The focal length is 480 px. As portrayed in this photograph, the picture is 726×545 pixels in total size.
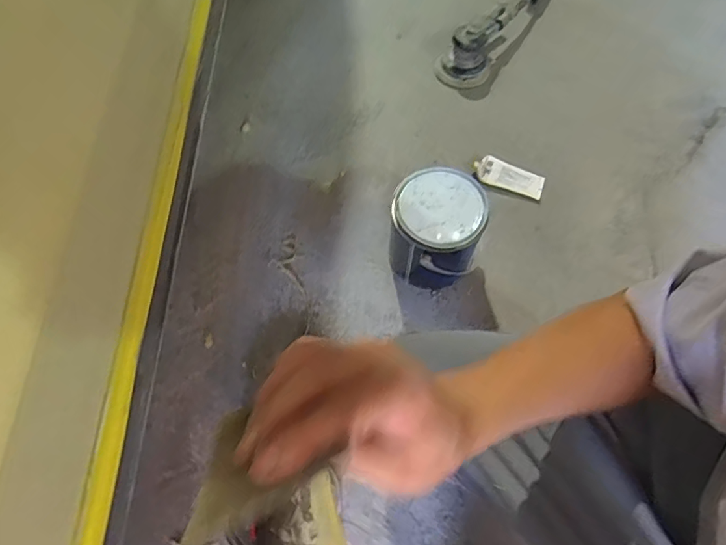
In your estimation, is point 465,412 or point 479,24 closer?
point 465,412

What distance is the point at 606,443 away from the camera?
433mm

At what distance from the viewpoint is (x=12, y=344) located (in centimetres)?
19.4

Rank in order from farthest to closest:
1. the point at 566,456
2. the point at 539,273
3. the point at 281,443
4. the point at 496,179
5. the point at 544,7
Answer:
the point at 544,7 → the point at 496,179 → the point at 539,273 → the point at 566,456 → the point at 281,443

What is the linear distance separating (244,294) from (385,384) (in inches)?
25.28

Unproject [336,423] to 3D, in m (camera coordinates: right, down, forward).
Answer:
(-0.013, 0.070, 0.222)

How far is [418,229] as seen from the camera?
72.7 cm

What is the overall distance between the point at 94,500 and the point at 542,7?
128.7 centimetres

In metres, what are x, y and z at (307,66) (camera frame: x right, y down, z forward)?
(-0.122, -0.445, 1.038)

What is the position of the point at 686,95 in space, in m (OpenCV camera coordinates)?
(0.680, -0.373, 1.026)

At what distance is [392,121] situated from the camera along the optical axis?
3.321ft

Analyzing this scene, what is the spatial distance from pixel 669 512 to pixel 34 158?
587mm

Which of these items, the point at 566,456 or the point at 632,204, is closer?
the point at 566,456

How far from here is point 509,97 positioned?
104.5 cm

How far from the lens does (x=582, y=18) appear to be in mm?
1157

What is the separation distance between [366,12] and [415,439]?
1.088 m

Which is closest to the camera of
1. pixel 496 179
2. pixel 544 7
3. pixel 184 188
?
pixel 184 188

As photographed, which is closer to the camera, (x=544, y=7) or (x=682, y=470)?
(x=682, y=470)

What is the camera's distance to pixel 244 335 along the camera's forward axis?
2.675 feet

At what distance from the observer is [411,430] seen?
251 mm

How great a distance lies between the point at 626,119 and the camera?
101.4 cm

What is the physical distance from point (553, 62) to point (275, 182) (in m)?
0.663

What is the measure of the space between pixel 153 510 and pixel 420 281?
54.4 centimetres
